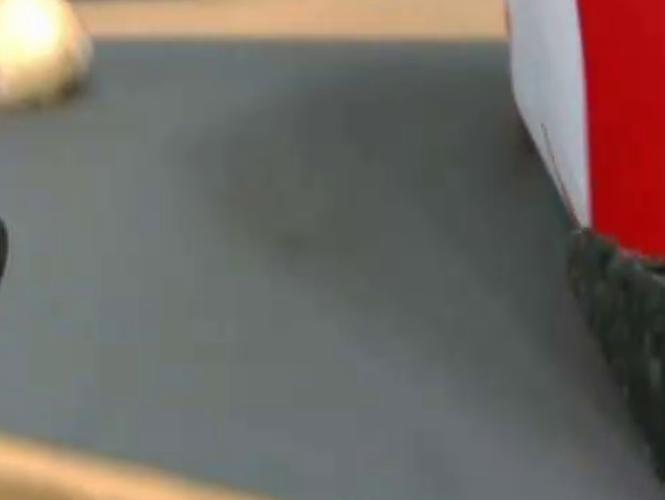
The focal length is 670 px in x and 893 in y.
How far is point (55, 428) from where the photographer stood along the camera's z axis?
0.755 ft

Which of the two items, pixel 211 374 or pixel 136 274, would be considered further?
pixel 136 274

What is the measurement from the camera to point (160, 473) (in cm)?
21.8

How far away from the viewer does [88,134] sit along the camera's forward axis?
420 millimetres

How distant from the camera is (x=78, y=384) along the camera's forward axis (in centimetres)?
24.6

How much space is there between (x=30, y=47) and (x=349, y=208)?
250 mm

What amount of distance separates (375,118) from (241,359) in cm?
20.4

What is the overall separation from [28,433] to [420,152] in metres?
0.243

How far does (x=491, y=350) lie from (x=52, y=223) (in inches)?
8.68

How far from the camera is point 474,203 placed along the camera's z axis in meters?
0.345

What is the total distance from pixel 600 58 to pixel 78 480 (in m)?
0.193

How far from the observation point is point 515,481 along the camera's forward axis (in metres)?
0.221

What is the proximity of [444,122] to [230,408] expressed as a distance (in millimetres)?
232

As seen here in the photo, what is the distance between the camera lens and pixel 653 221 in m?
0.204

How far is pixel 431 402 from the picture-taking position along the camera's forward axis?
24.5 centimetres

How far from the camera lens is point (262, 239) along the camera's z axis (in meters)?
0.322

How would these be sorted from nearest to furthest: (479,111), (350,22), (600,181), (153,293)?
(600,181), (153,293), (479,111), (350,22)

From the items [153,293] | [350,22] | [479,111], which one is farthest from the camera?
[350,22]

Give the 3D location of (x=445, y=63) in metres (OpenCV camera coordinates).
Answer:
(0.080, -0.103, 0.505)

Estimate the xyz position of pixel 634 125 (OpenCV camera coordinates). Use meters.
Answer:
(0.083, -0.026, 0.202)

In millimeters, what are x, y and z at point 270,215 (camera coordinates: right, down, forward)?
(-33, -13, 339)

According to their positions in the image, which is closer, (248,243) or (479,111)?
(248,243)
